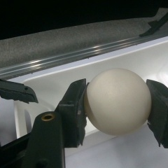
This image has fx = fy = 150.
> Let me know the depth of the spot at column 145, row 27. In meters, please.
Roughly 1.345 m from the viewpoint.
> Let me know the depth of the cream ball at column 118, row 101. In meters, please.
Roughly 0.083 m from the viewpoint.
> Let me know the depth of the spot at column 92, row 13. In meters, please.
Roughly 1.175 m from the viewpoint.
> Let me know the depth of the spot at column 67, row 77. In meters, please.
Roughly 0.229 m from the viewpoint.
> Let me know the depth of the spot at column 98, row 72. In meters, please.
Roughly 0.240 m from the viewpoint.
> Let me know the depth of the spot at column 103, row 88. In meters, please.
Roughly 0.089 m from the viewpoint.
